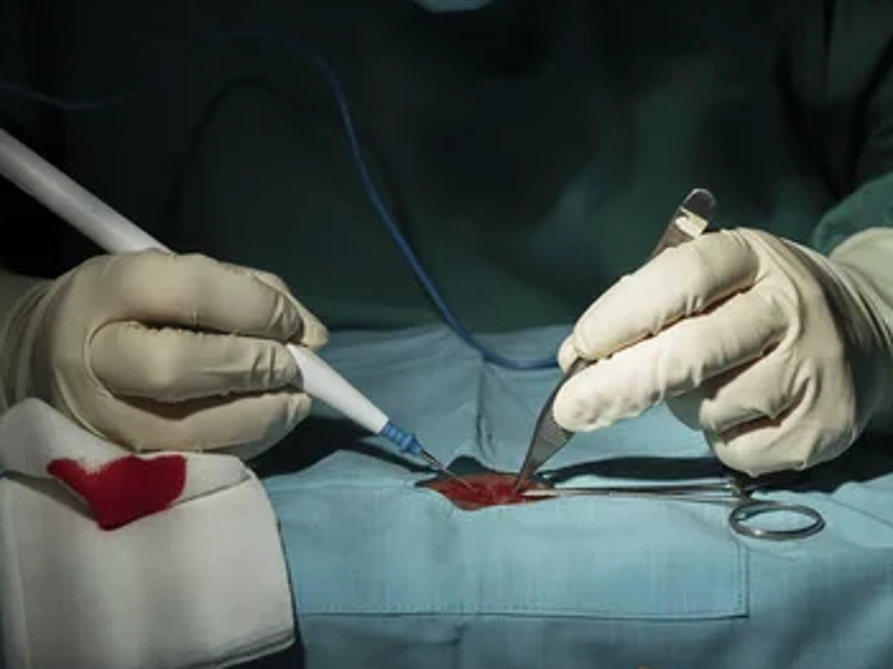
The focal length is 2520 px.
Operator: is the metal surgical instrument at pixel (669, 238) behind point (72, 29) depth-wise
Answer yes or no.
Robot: No.
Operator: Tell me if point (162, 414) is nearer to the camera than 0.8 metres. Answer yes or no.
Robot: No.
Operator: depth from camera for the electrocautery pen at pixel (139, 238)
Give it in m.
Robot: Depth: 1.109 metres.
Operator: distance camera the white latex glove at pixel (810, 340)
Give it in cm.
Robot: I'd say 106.7 centimetres.
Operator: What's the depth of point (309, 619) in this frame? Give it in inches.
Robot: Roughly 38.9 inches.
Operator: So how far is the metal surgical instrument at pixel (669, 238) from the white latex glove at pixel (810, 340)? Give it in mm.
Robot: Just about 75 millimetres.
